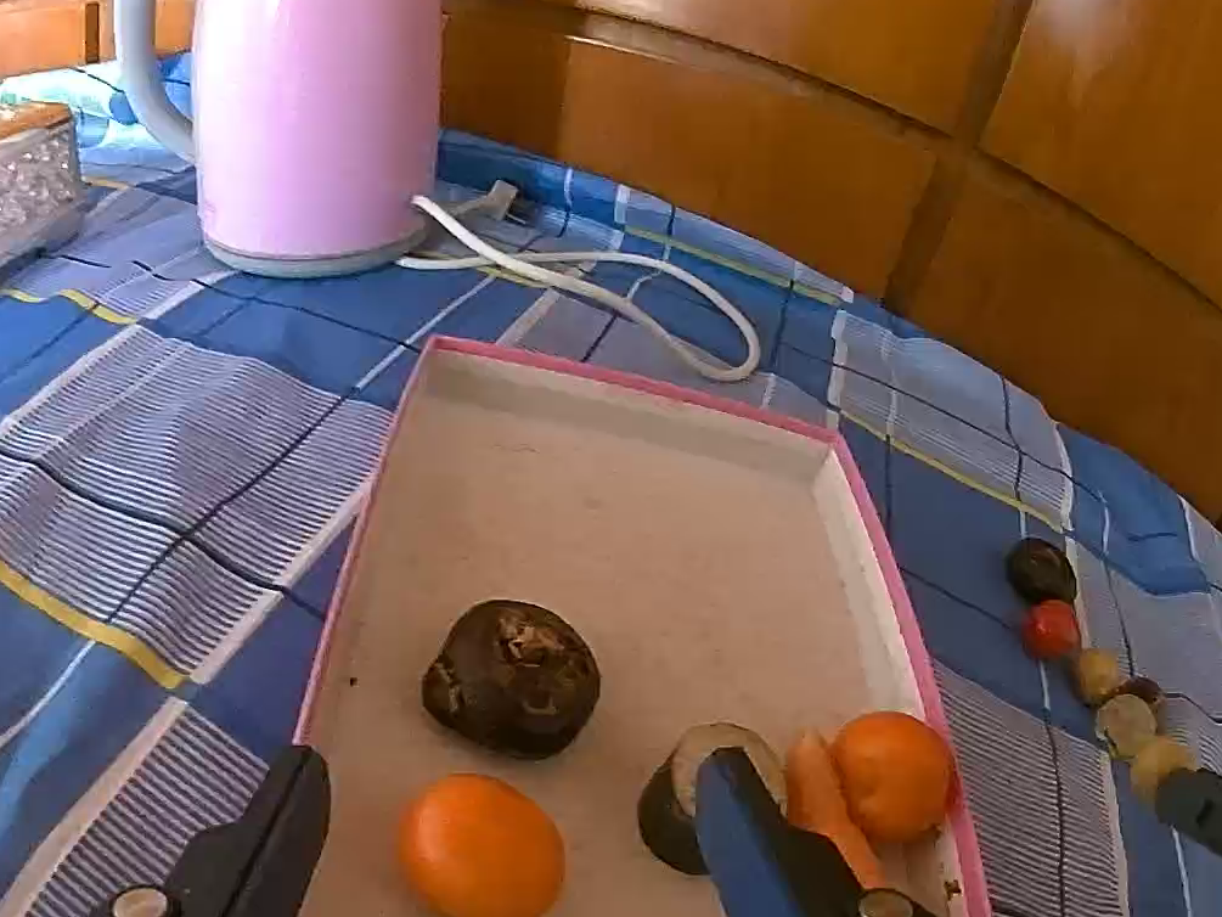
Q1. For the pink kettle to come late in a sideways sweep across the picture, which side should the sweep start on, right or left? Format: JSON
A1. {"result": "right"}

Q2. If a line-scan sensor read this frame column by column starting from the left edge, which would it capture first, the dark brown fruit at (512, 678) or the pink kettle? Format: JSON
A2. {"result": "the pink kettle"}

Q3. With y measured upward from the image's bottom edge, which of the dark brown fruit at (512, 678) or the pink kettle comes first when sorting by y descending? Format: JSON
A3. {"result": "the pink kettle"}

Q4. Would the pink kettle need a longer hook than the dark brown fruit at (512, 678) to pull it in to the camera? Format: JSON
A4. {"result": "yes"}

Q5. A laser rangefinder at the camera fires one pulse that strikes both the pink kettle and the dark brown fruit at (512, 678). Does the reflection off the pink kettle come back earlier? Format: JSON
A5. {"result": "no"}

